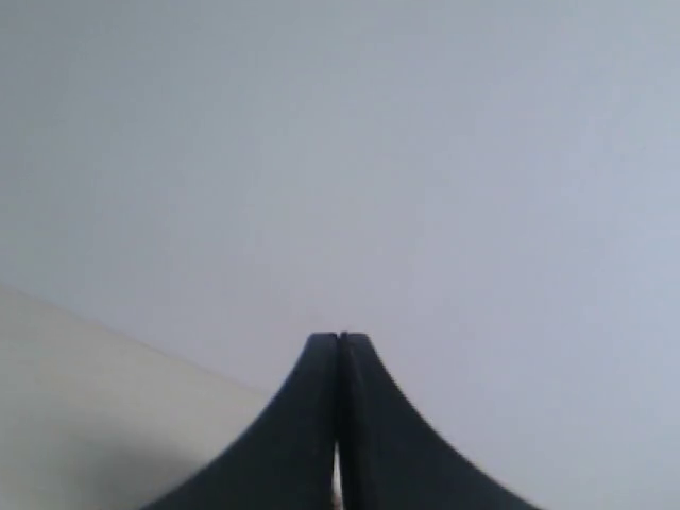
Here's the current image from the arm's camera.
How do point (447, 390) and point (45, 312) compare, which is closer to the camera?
Pretty sure it's point (45, 312).
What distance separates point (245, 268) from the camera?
I'd estimate 65.0 cm.
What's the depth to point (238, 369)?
I'd say 68.3 cm.
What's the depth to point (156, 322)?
Its depth is about 66.0 cm.
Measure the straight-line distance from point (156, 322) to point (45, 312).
It's about 12.4 cm.
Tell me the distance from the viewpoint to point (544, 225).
The depth is 66.5 cm.
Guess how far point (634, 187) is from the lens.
Looks like 66.0 cm.
